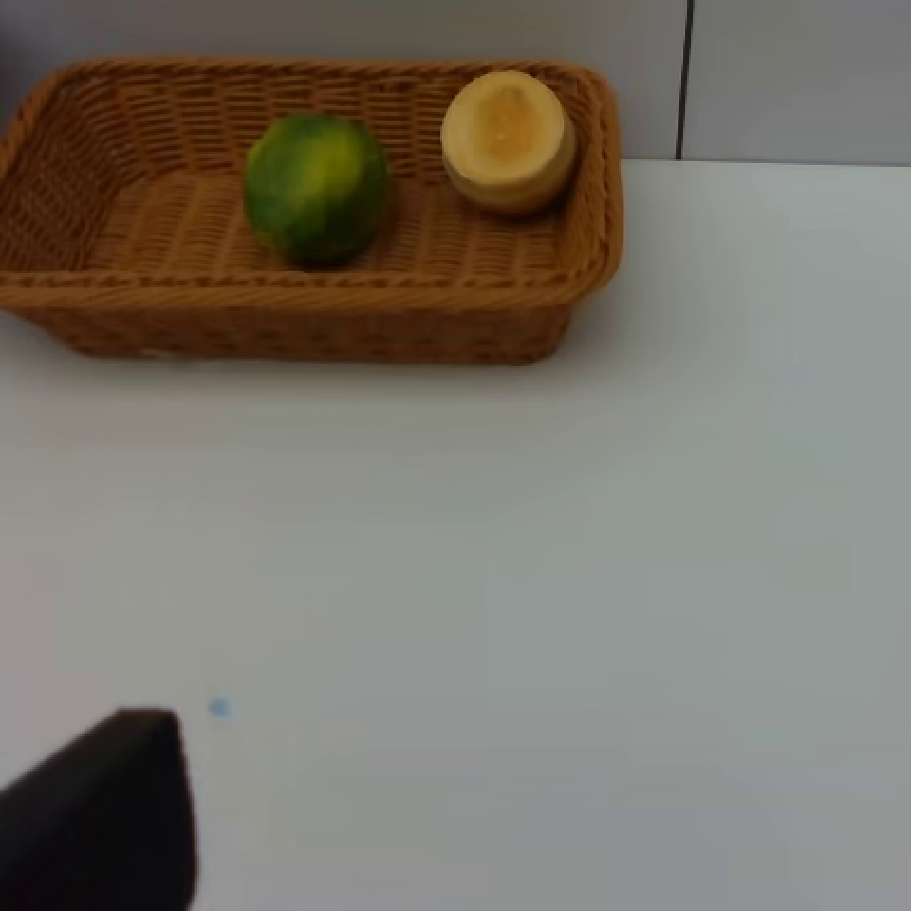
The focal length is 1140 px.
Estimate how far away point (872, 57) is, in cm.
60.2
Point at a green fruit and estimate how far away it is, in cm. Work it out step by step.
Position in the image: (317, 185)
Edges: (243, 190), (388, 190)
Apparent span = 388 - 243 = 145 px
True span ≈ 6.7 cm
Distance = focal length · true span / apparent span = 1140 · 6.7 / 145 = 52.7 cm
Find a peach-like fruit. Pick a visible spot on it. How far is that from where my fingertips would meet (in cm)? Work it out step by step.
Where the fingertips would meet: pixel (647, 756), depth ≈ 12.0 cm
Peach-like fruit: pixel (507, 139), depth ≈ 56.4 cm
Forward = object depth - fingertip depth = 56.4 - 12.0 = 44.4 cm
Right of the fingertips ≈ -5.2 cm
Down from the fingertips ≈ -19.0 cm
Straight-line distance = √(forward² + right² + down²) = √(44.4² + (-5.2)² + (-19.0)²) = 48.6 cm
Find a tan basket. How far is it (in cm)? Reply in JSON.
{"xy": [306, 314], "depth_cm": 48.9}
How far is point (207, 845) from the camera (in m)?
0.38
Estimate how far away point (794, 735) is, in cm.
40.7
